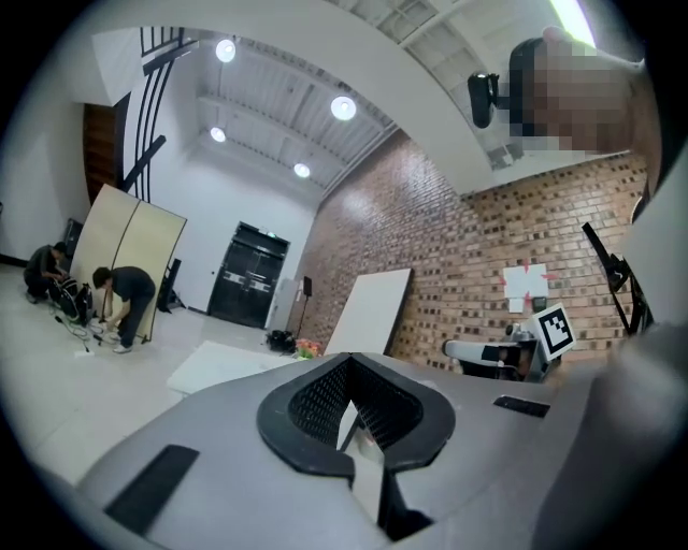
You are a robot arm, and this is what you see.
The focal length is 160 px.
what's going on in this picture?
it's a fisheye view from a gripper in a big room with a brick wall, white walls and round ceiling lights, where two people are bending and crouching over some gear by a tall panel on the left.
How far does the camera sit from the spot at (341, 157)? Report lengths in meters.
4.87 meters.
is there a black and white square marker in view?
yes, there's one on the right side, in front of the brick wall.
What's the depth to the point at (228, 366)? Report lengths in meters.
0.64 meters.
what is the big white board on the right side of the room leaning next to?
it's next to the brick wall.
Under 2 meters from the camera, the spot at (292, 295)? Yes or no?
No.
